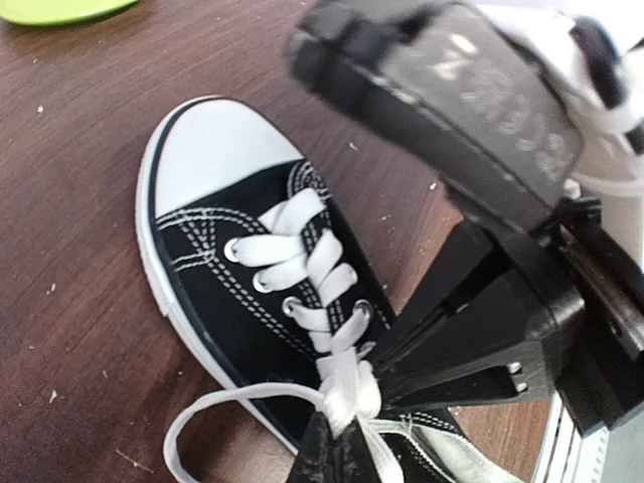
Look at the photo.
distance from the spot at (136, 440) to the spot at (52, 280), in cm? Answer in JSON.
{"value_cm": 8.0}

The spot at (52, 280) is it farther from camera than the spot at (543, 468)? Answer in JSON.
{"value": false}

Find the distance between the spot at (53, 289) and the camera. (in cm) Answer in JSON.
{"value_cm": 11.7}

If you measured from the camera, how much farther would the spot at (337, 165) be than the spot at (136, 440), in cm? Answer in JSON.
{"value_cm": 10.0}

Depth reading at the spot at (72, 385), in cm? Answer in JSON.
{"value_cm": 10.7}

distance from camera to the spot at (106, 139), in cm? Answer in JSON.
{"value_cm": 15.2}

